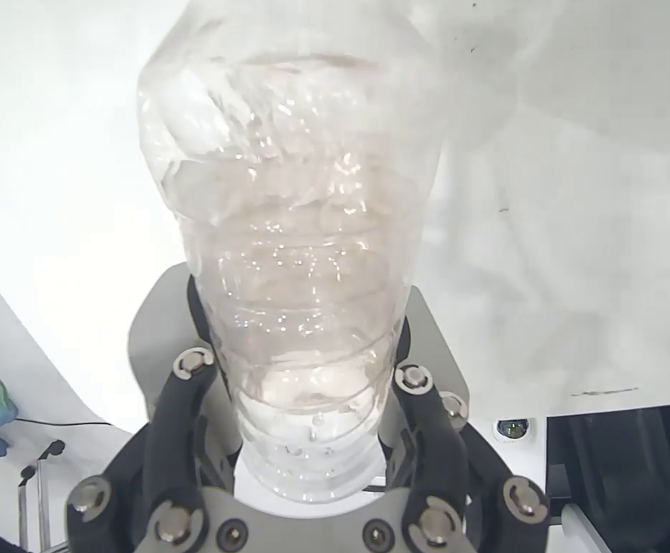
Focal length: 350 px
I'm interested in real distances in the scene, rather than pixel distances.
**Let me check the distance from pixel (8, 272) to pixel (119, 318).**
0.075 m

**Estimate depth: pixel (8, 272).**
0.191 m

**How far off is pixel (623, 246) from whoever took this picture?**
0.162 m

**I'm trying to figure out if pixel (594, 512) or pixel (1, 252) is closer to the camera. Which?**
pixel (1, 252)

